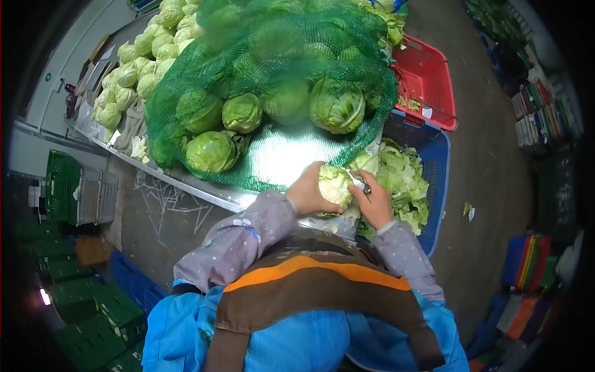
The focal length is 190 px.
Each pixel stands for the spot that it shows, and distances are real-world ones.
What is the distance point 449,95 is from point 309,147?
3.091 ft

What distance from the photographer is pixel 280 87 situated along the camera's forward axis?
0.38m

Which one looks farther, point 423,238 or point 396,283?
point 423,238

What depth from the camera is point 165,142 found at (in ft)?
1.30

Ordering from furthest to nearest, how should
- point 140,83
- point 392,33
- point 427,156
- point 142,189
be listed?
1. point 142,189
2. point 427,156
3. point 392,33
4. point 140,83

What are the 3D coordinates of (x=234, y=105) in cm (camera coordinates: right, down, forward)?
(-15.4, -18.3, 41.1)

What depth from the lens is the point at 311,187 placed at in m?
0.36

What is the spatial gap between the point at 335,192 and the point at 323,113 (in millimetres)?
175

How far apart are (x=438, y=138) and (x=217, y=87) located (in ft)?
3.08

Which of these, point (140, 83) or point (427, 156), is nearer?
point (140, 83)

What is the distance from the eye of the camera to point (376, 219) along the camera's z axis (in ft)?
1.14

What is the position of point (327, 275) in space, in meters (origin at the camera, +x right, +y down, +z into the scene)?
(0.032, 0.106, 0.196)

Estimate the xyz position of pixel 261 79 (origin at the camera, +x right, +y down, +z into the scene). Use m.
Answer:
(-0.081, -0.219, 0.361)

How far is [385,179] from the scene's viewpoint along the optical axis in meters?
0.78

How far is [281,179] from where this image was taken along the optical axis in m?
0.47

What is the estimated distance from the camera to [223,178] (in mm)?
413

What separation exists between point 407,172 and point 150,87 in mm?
1201

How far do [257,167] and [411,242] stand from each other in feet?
1.32

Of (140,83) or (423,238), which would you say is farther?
(423,238)

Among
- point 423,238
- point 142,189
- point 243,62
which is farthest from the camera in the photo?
point 142,189

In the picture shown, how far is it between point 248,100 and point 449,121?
0.96 meters

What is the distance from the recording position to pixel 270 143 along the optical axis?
20.02 inches

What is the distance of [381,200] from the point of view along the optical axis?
34.3cm
